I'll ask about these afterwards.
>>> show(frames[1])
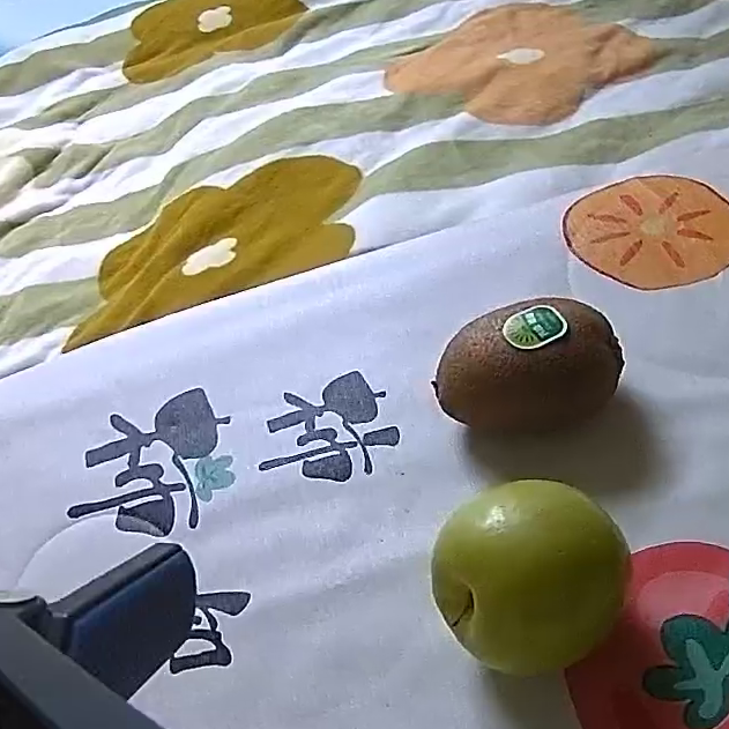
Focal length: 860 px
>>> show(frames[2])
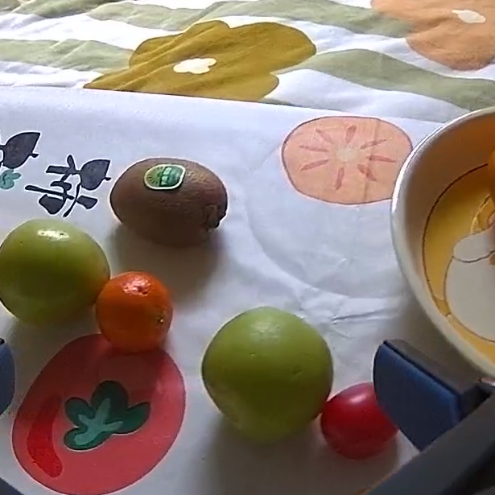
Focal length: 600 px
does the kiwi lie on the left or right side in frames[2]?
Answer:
Left
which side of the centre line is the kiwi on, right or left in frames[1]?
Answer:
Right
